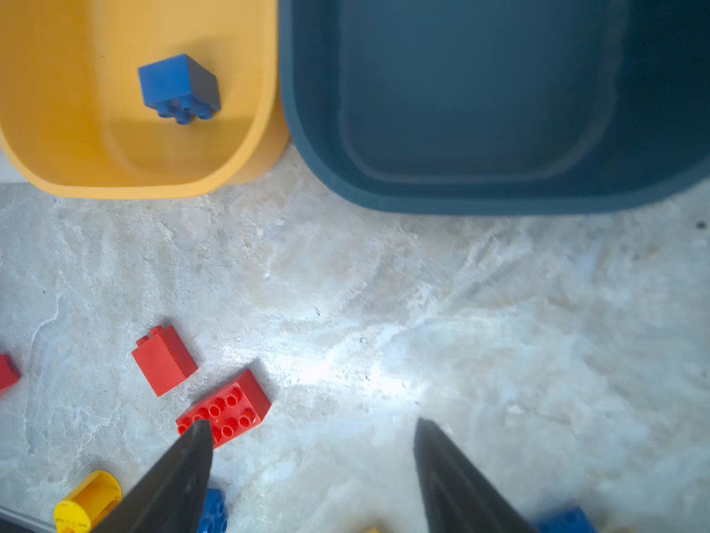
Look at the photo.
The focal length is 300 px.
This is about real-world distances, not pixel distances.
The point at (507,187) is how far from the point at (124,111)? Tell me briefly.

Just about 24.9 centimeters.

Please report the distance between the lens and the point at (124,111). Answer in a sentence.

Its depth is about 18.8 centimeters.

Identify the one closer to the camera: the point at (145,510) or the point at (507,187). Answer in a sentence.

The point at (145,510) is nearer.

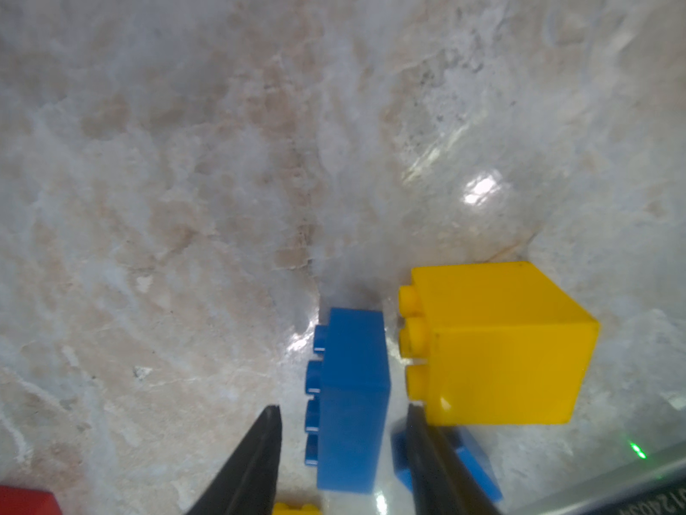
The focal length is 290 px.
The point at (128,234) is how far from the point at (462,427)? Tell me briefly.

Just about 14.5 centimeters.

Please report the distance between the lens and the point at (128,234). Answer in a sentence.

Its depth is about 9.7 centimeters.

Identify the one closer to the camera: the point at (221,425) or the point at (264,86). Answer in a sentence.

The point at (264,86) is nearer.

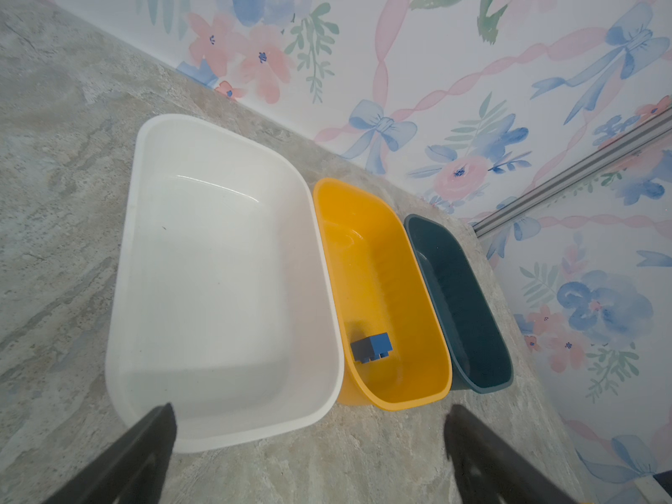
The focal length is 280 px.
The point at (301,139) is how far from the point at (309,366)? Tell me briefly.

Just about 35.1 centimeters.

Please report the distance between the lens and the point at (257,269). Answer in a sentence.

Its depth is about 29.0 centimeters.

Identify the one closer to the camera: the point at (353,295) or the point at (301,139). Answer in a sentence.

The point at (353,295) is nearer.

